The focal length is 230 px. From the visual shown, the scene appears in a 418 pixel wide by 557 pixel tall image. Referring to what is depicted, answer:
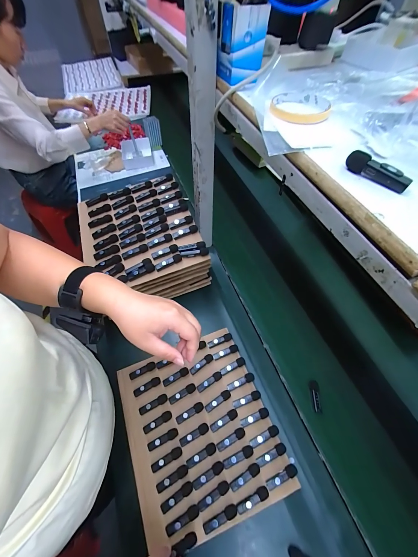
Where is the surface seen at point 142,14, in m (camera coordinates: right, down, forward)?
(-0.217, -0.863, 0.765)

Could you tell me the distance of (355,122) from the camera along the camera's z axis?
29.5 cm

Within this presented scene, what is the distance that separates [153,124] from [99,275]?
3.235 feet

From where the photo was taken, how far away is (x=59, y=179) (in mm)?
1205

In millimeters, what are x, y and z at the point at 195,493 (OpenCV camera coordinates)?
(-26, 410, 446)

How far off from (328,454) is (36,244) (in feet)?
2.191

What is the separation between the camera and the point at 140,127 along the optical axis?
117.0 cm

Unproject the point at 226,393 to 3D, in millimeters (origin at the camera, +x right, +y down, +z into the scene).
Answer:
(41, 263, 535)

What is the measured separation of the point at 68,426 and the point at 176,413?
275 mm

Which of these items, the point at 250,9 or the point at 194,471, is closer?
the point at 250,9

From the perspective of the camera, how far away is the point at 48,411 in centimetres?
23.4

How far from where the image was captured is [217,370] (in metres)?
0.563

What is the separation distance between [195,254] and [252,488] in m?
0.484

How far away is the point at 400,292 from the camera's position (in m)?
0.215

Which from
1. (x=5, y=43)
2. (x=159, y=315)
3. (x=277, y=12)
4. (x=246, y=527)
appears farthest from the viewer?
(x=5, y=43)

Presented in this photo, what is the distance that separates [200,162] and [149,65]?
1521 millimetres

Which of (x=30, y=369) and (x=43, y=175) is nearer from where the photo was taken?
(x=30, y=369)

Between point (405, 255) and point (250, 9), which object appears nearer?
point (405, 255)

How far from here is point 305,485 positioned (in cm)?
44.6

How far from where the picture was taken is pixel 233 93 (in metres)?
0.378

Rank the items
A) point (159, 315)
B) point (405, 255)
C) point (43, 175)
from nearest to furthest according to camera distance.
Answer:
point (405, 255)
point (159, 315)
point (43, 175)

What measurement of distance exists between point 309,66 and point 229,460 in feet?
2.559

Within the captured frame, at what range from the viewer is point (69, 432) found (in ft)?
0.951
